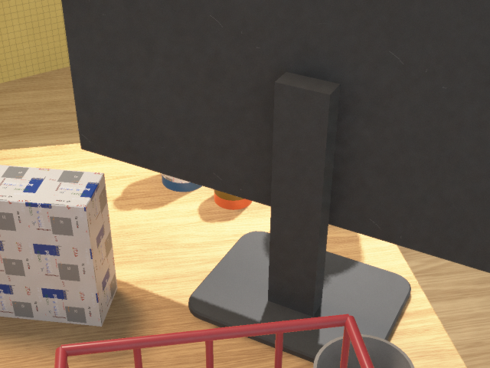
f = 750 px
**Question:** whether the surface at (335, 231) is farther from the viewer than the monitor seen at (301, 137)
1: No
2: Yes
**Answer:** 2

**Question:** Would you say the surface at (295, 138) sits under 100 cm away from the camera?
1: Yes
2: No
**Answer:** 1

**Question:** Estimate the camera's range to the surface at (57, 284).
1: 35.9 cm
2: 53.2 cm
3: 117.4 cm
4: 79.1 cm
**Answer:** 4

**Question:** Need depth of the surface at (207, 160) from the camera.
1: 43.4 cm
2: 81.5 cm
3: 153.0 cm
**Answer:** 2

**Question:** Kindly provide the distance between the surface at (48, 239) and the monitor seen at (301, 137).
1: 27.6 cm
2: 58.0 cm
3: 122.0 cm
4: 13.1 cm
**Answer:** 1

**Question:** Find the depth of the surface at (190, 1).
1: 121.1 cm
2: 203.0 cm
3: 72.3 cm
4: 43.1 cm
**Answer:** 3

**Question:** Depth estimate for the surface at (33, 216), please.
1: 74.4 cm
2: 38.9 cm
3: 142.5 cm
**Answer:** 1

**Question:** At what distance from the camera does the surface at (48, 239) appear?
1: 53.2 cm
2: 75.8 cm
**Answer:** 2

